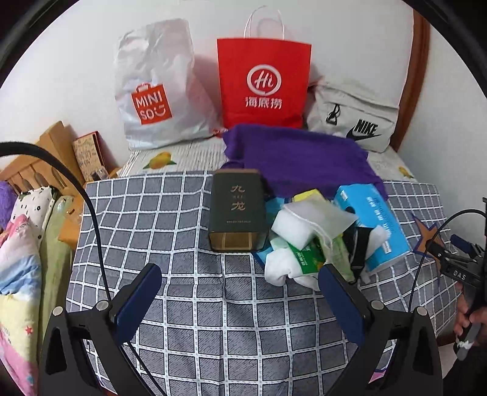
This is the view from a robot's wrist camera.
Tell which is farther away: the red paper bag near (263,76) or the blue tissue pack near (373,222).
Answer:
red paper bag
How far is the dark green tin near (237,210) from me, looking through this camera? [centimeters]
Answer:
25.1
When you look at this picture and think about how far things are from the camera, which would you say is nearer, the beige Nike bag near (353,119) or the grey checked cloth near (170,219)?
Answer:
grey checked cloth
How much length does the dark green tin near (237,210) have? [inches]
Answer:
5.2
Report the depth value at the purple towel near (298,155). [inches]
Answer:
16.7
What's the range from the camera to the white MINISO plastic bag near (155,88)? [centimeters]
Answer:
30.6
